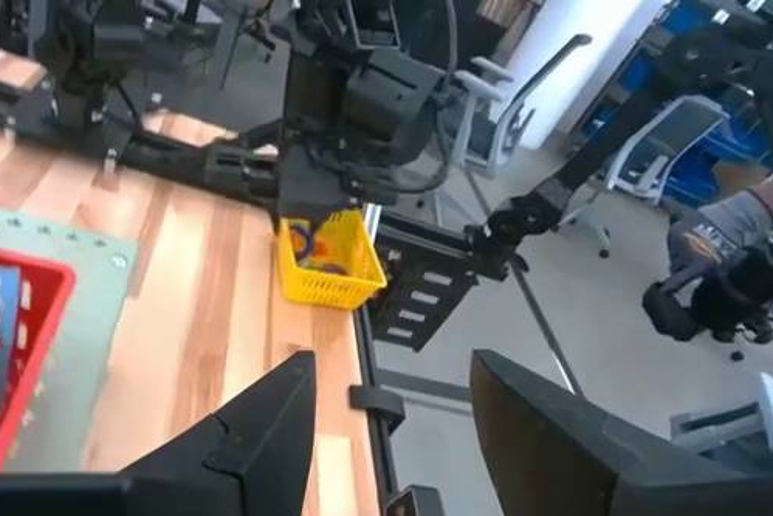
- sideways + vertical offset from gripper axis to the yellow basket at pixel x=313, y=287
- left by 5.5cm, down by 13.8cm
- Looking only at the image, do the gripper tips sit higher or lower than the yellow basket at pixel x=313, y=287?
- lower
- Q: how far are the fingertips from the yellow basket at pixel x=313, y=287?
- 44.9cm
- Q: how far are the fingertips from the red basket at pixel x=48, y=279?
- 18.3cm
